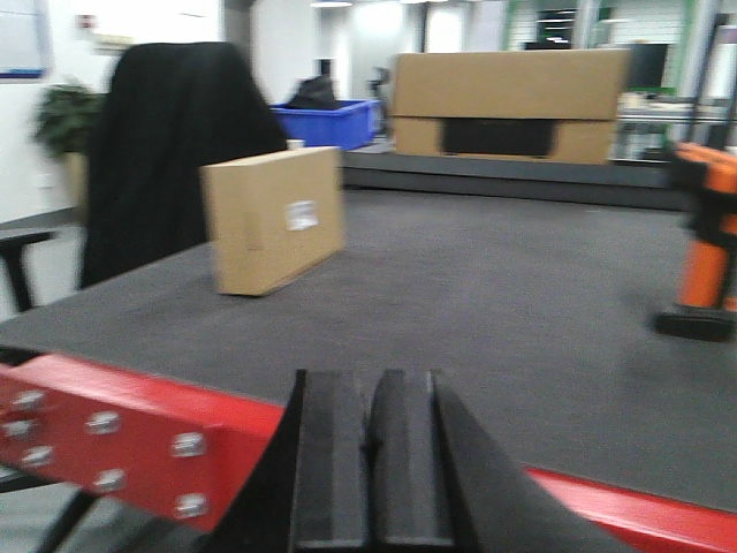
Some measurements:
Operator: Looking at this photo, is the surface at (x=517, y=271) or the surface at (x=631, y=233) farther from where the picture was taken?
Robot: the surface at (x=631, y=233)
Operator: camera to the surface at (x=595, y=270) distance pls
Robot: around 29.3 in
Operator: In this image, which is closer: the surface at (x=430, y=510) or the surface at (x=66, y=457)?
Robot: the surface at (x=430, y=510)
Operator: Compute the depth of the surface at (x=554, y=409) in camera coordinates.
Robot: around 17.1 in
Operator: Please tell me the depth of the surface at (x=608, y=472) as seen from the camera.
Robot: around 14.5 in
